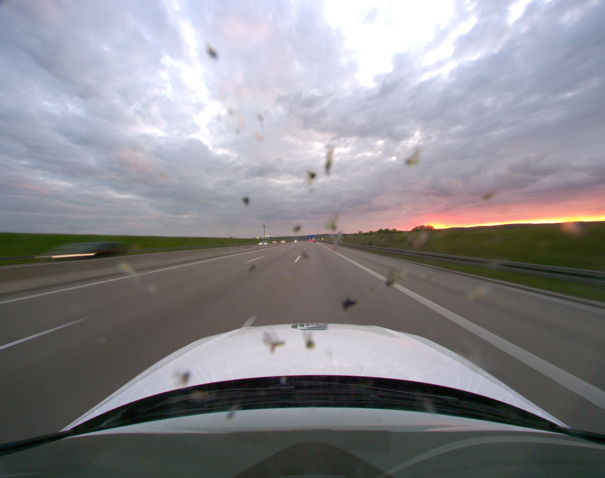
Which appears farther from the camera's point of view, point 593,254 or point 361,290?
point 593,254

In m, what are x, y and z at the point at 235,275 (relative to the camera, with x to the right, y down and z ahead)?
(-3.10, 1.63, 9.90)

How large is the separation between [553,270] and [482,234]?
840 cm

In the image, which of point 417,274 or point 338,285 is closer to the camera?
point 338,285

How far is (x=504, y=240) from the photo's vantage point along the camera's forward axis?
1123cm

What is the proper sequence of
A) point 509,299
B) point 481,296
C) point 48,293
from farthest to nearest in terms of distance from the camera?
point 48,293 → point 481,296 → point 509,299

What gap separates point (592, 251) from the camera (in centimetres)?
754

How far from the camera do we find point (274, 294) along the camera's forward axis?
6.24 metres

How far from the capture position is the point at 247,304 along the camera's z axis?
5.41 meters

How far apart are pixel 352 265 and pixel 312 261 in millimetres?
3166

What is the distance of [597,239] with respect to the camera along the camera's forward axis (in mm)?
7741

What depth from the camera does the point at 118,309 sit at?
16.7ft

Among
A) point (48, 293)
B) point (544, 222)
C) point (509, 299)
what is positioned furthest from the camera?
point (544, 222)

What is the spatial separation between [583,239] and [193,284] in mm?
13978

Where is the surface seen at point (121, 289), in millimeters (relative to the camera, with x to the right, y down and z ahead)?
(-6067, 1688, 7402)

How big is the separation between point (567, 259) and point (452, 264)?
3650mm

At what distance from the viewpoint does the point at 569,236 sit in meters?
8.78

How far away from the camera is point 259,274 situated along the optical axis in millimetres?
9951

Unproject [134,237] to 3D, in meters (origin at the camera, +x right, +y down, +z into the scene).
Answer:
(-33.63, 0.03, 44.08)

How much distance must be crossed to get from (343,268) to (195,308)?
24.5 ft

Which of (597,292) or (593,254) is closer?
(597,292)

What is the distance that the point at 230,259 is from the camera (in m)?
18.1

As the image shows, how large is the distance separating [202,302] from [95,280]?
7048 millimetres
